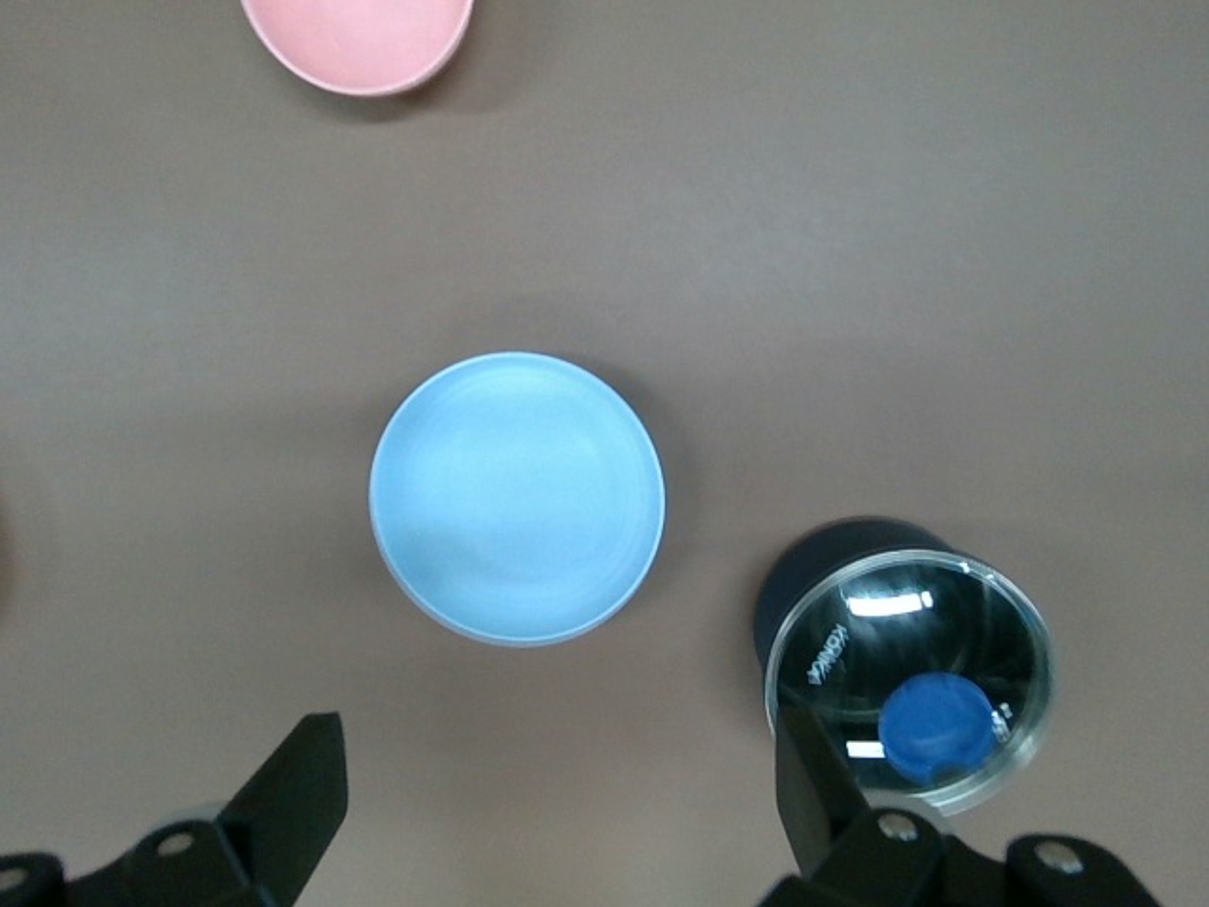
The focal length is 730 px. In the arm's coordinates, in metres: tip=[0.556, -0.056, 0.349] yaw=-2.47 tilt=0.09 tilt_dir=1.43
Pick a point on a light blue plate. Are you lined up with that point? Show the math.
Light blue plate: at (516, 497)
Going straight down, the gripper lands at: (621, 455)
Gap right in the picture ≈ -0.074 m
Gap up in the picture ≈ -0.031 m
Picture right, in the arm's axes = (cos(yaw), sin(yaw)) = (cos(-2.47), sin(-2.47)) = (-0.783, -0.622)
Picture up, in the arm's axes = (-sin(yaw), cos(yaw)) = (0.622, -0.783)
Move = gap right × picture right + gap up × picture up = -0.074 × (-0.783, -0.622) + (-0.031) × (0.622, -0.783) = (0.039, 0.070) m
Goal = tip + move = (0.556, -0.056) + (0.039, 0.070) = (0.595, 0.014) m
Length of the move = √(0.039² + 0.070²) = 0.080 m
Lined up (within 0.02 m)? 0.080 ≥ 0.02, so no
